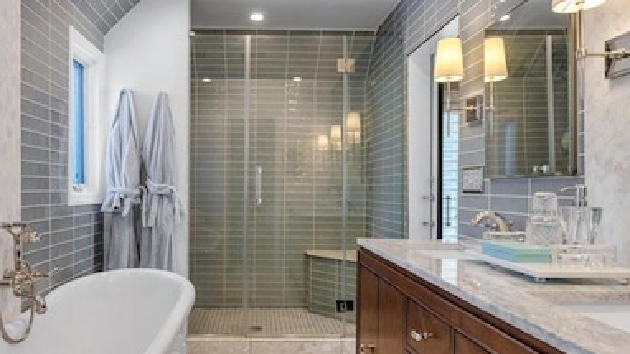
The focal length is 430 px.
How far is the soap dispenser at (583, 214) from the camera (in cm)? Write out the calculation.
Opposite edges: (580, 183), (580, 245)
True size ≈ 18.7 cm
Size in pixels = 245 - 183 = 62 px
Depth = focal length · true size / size in pixels = 430 · 18.7 / 62 = 129.7 cm
